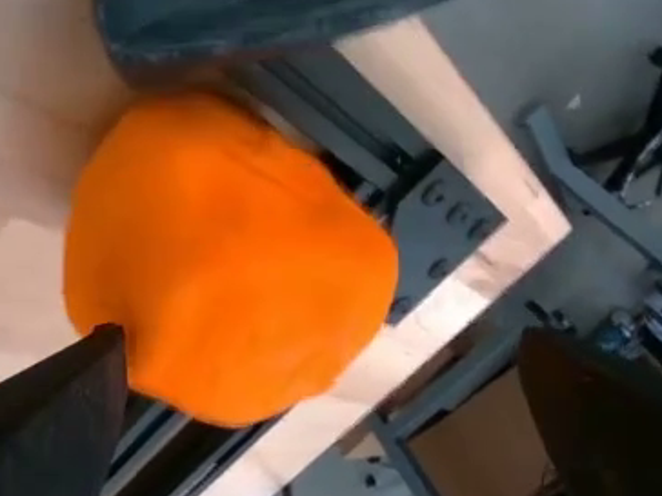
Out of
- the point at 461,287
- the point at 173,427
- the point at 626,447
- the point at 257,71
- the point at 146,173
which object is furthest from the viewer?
the point at 461,287

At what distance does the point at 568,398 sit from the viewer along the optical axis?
9.6cm

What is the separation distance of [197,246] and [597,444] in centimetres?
7.6

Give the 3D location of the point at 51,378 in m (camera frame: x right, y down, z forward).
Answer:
(-0.038, 0.018, 0.076)

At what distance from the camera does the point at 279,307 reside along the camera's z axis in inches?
4.88

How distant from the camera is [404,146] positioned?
18.9cm

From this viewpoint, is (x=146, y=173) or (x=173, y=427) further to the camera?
(x=173, y=427)

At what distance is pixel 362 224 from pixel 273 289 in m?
0.029

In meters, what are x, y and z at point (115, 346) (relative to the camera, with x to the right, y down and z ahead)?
(-0.035, 0.016, 0.092)

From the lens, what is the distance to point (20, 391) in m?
0.072

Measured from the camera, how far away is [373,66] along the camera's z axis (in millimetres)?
181

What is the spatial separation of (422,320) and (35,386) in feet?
0.854

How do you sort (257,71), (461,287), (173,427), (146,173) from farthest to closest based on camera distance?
(461,287)
(173,427)
(257,71)
(146,173)

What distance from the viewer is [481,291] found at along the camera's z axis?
1.105 ft

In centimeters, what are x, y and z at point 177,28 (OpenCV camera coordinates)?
(-3.1, -4.4, 11.5)

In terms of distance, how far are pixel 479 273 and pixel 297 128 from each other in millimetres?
182

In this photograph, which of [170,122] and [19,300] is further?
[19,300]

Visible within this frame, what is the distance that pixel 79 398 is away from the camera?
7.7 cm

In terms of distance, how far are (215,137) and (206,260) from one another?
3.0 centimetres

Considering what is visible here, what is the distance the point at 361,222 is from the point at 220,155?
0.036m

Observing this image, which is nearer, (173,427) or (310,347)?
(310,347)

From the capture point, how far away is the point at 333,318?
0.136m

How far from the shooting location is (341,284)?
0.133 m
